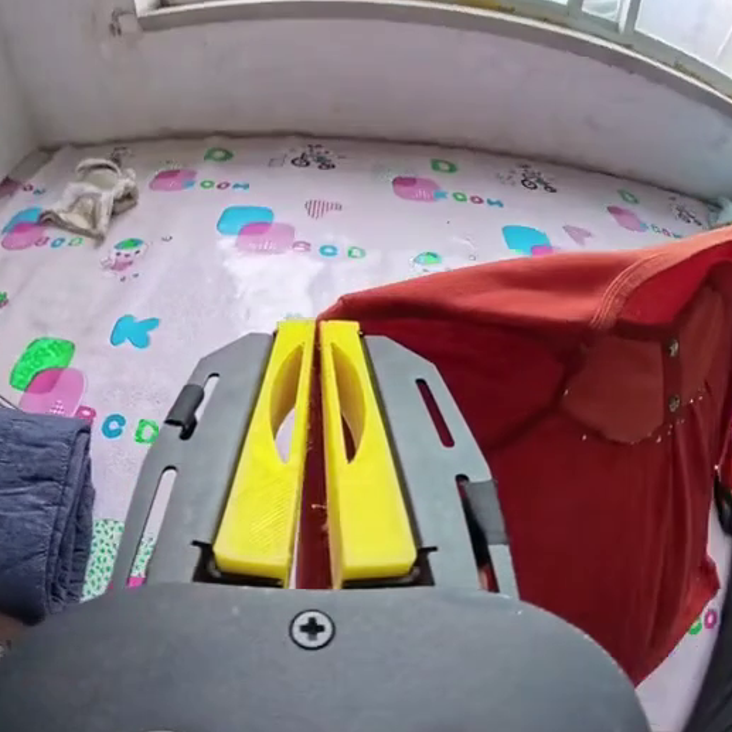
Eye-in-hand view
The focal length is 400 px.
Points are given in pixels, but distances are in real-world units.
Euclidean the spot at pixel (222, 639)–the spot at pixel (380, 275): 70.0cm
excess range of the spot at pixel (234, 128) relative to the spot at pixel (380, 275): 29.7cm
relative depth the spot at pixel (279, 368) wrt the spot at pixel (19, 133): -73.3cm
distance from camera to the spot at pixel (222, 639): 4.6cm
